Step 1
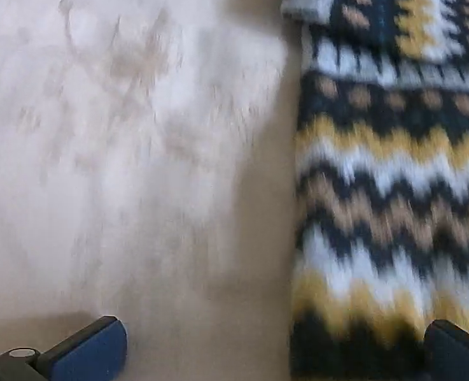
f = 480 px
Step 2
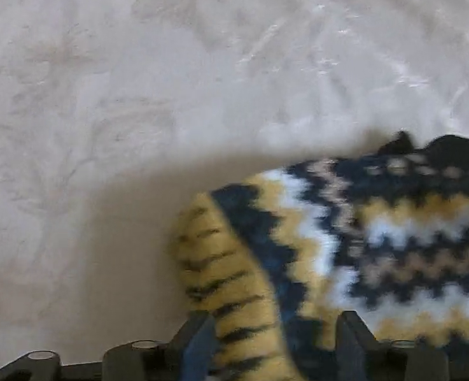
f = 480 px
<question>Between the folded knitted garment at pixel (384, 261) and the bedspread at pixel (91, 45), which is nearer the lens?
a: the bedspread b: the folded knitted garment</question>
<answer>b</answer>
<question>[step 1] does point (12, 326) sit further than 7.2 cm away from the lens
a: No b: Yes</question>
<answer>b</answer>
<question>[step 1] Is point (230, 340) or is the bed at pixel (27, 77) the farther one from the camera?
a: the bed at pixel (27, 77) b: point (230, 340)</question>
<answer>a</answer>
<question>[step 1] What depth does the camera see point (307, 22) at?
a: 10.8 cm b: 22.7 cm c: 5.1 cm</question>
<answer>b</answer>
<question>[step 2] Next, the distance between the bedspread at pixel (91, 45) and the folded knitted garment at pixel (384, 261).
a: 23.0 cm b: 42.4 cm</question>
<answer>a</answer>
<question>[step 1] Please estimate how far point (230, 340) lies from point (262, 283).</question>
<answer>2.3 cm</answer>
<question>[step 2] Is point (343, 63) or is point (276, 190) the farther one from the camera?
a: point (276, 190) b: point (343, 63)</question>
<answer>b</answer>
